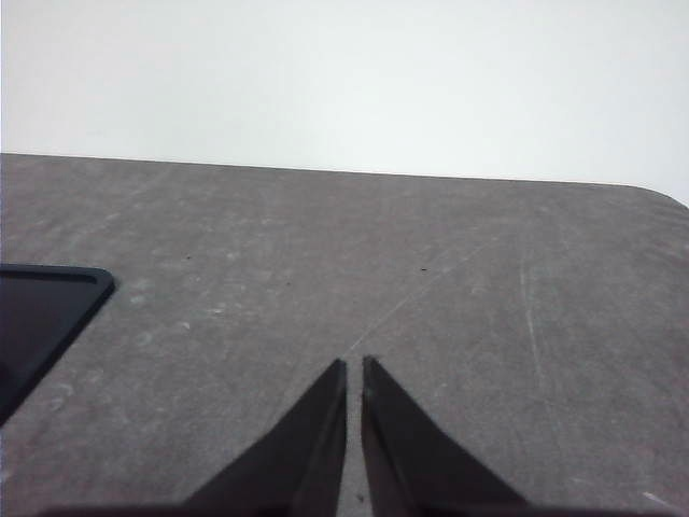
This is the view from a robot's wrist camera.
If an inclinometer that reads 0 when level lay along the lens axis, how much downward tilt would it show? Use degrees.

28 degrees

